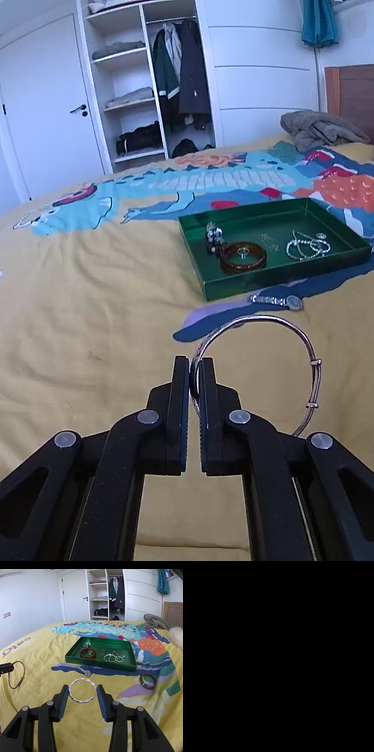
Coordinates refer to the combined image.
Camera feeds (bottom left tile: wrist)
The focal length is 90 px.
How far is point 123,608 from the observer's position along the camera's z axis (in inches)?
51.79

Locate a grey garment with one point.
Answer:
(154, 621)

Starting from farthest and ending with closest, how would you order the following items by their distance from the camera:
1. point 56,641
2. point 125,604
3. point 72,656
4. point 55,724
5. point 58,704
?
point 125,604
point 56,641
point 72,656
point 55,724
point 58,704

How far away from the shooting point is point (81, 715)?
7.58 inches

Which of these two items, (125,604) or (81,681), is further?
(125,604)

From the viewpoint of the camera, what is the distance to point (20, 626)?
4.164 ft

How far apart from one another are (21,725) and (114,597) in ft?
6.151

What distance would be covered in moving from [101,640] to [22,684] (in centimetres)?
47.4

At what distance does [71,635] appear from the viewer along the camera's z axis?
0.633 meters

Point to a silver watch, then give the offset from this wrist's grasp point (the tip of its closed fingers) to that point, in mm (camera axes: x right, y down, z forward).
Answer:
[85,671], offset (-13, -1, 200)

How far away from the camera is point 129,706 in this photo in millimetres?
199

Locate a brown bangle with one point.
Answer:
(88, 654)

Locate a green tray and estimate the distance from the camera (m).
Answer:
[98,662], 0.334 m

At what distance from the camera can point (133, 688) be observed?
0.814ft

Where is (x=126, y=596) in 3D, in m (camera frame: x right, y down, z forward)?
(0.660, -1.139, 1.122)

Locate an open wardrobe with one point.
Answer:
(106, 594)

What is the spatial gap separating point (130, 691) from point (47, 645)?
549mm

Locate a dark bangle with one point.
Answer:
(148, 680)

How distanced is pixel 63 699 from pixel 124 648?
44.6 cm

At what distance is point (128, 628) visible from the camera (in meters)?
0.787

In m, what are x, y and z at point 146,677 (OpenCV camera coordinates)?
(0.211, 0.063, 0.279)

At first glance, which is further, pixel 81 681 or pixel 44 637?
pixel 44 637

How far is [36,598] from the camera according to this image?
4.493 feet
